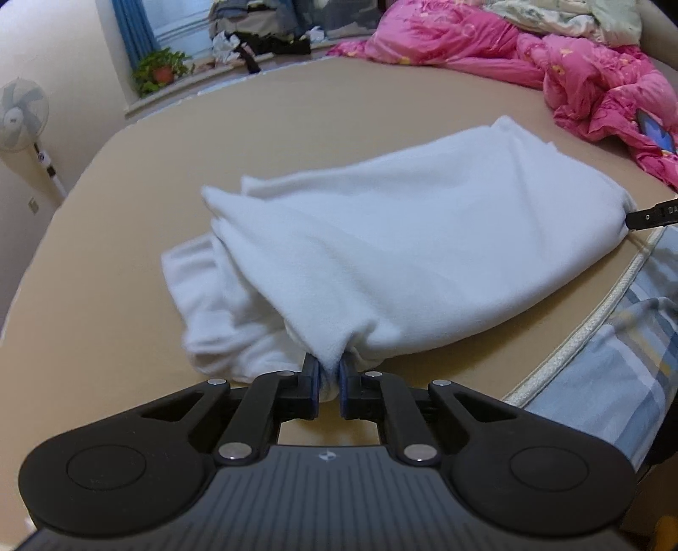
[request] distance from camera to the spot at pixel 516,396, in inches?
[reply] Around 6.7 inches.
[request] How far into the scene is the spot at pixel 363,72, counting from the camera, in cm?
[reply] It's about 92.9 centimeters away.
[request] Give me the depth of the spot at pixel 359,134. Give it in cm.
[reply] It's 48.3 centimeters away.
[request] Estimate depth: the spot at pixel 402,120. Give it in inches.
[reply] Roughly 20.4 inches.
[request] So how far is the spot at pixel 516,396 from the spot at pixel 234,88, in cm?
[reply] Estimated: 133.4 centimeters.
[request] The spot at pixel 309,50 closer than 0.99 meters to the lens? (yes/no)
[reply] no
